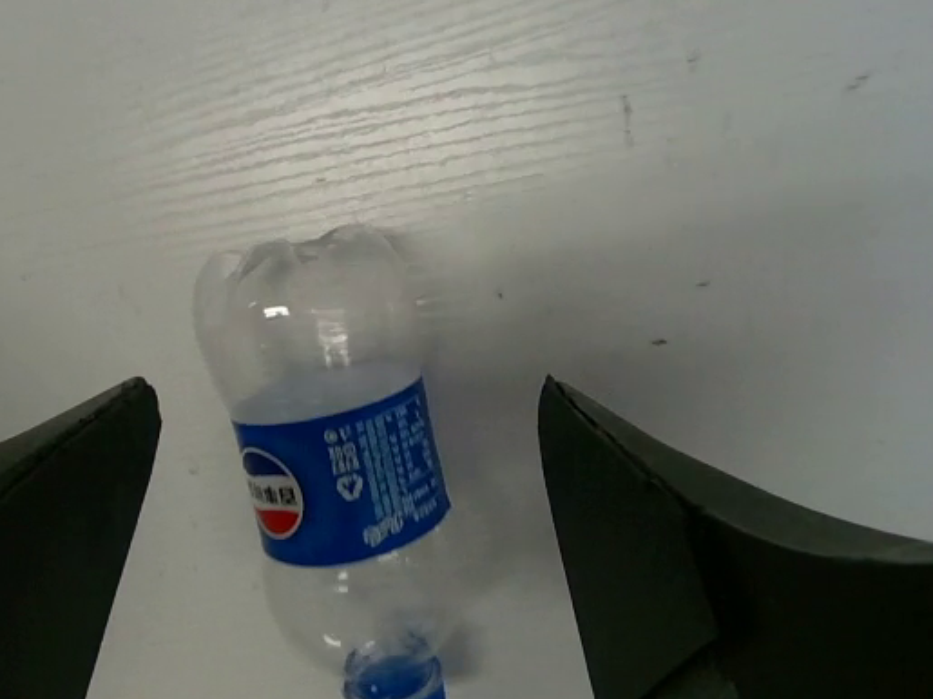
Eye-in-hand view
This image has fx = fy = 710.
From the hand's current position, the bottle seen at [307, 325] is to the left.
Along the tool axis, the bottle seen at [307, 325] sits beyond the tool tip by 4 cm.
